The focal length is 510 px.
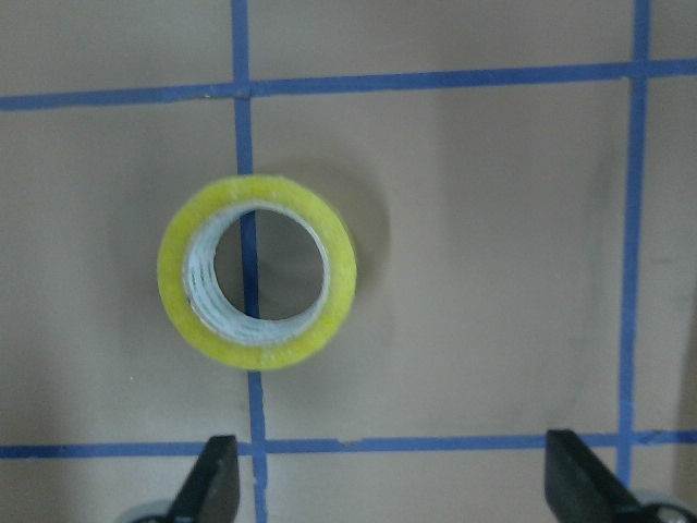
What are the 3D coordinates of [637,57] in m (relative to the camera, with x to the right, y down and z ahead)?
(0.173, -0.124, 0.302)

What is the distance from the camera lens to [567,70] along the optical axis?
0.305m

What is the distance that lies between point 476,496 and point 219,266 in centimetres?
23.3

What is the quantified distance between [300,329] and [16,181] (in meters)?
0.214

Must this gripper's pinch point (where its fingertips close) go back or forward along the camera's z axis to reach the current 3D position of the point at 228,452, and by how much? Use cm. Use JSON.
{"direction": "back", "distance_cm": 2.5}

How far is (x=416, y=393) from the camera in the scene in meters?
0.336

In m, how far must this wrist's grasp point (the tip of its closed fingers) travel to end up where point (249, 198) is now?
0.161

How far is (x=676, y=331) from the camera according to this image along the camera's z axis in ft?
1.061

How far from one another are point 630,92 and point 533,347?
16.7cm

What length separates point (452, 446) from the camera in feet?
1.114

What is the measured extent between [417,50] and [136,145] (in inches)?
7.31

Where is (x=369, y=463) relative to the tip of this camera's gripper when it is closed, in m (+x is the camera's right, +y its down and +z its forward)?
(0.001, 0.078, 0.184)

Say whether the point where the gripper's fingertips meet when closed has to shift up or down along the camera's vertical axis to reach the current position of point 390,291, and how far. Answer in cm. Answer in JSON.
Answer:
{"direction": "up", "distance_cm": 4.0}

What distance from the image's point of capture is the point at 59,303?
0.339 metres

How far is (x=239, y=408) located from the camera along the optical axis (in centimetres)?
34.3

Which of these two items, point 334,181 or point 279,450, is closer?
point 334,181

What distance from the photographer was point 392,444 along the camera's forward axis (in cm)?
34.1

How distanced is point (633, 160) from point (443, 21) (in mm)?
144

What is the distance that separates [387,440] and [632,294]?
0.607 feet

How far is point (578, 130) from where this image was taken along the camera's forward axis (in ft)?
1.014

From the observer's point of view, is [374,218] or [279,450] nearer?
[374,218]

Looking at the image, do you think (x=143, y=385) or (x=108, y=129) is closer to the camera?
(x=108, y=129)

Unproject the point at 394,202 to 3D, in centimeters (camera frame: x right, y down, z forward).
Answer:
(2.8, -3.9, 32.0)

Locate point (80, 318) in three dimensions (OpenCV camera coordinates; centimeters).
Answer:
(-18.1, 3.7, 33.9)

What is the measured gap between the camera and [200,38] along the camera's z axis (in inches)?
12.26
